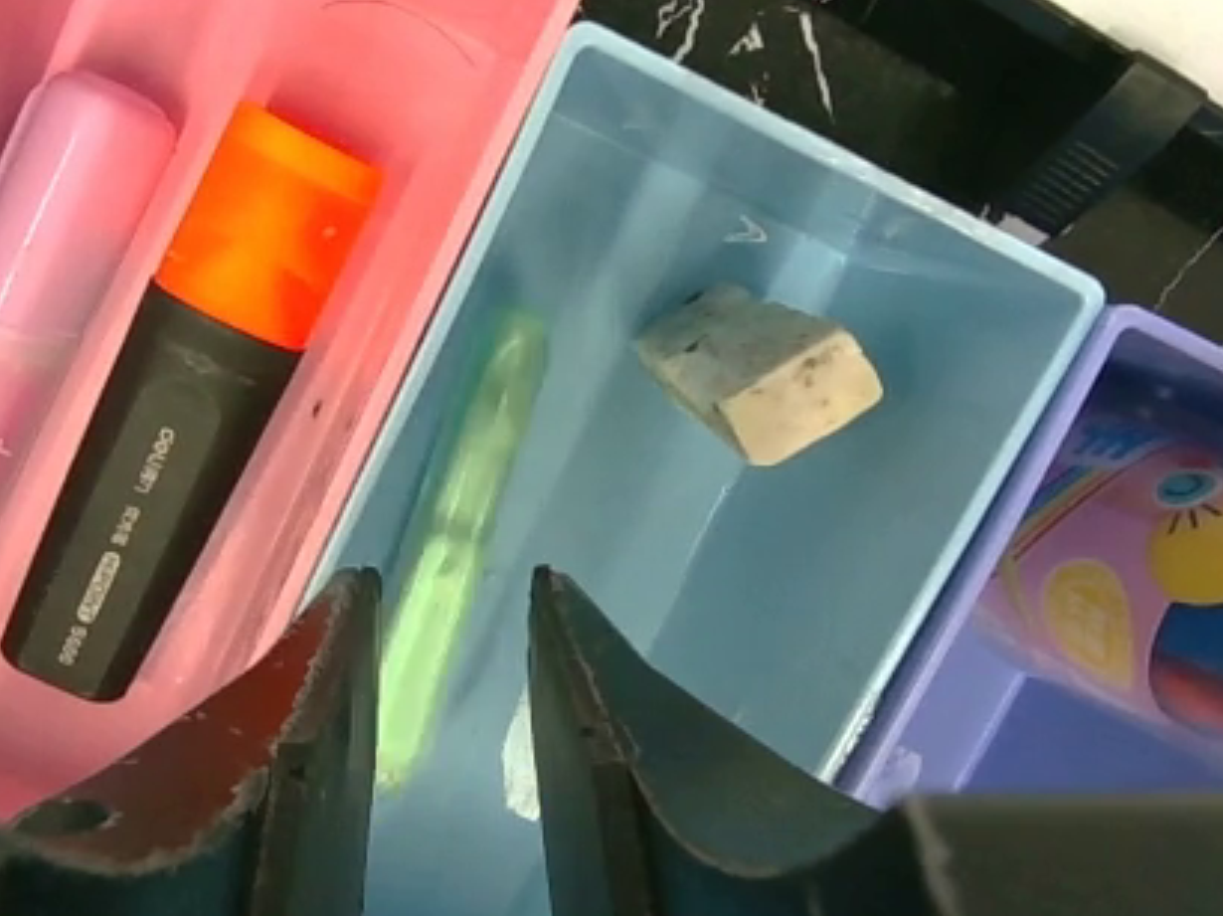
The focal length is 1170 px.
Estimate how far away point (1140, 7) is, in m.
0.176
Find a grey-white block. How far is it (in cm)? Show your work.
Pixel: (768, 374)
Edge pixels: (693, 412), (827, 322)
Size in pixels = √((827 − 693)² + (412 − 322)²) = 161 px
True size ≈ 2.2 cm
Distance from the camera = focal length × true size / size in pixels = 1170 × 2.2 / 161 = 16.0 cm
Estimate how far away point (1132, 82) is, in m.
0.173
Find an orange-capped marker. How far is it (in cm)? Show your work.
Pixel: (278, 210)
Edge pixels: (53, 681), (313, 137)
Size in pixels = √((313 − 53)² + (681 − 137)²) = 603 px
True size ≈ 10.3 cm
Distance from the camera = focal length × true size / size in pixels = 1170 × 10.3 / 603 = 20.0 cm
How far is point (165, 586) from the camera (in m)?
0.202
